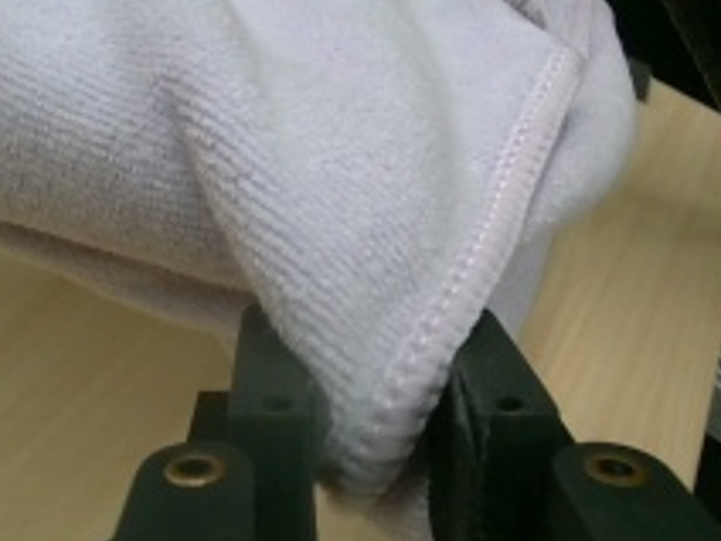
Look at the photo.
**Question:** Where along the depth axis is pixel (542, 45), counting from the camera? In cm, please.
**Answer:** 13.2

**Question:** farther from camera: pixel (18, 389) or pixel (688, 243)?
**Answer:** pixel (688, 243)

**Question:** Work out how far pixel (447, 103) is from the camera's viewpoint. In cm, please.
**Answer:** 11.4

**Question:** How far do you reckon pixel (447, 103) is from pixel (246, 369)? In cm, please.
**Answer:** 5.3

**Question:** Estimate depth: pixel (596, 386). In cm, please.
**Answer:** 29.7

**Question:** How far away from the viewer does pixel (69, 335) sit? In cm, please.
**Answer:** 23.5

**Question:** At what distance from the camera does pixel (246, 369) appear? In cm, please.
**Answer:** 8.5

**Question:** What is the distance between pixel (688, 243) and pixel (542, 45), measured point to point? In cm, please.
**Answer:** 28.4

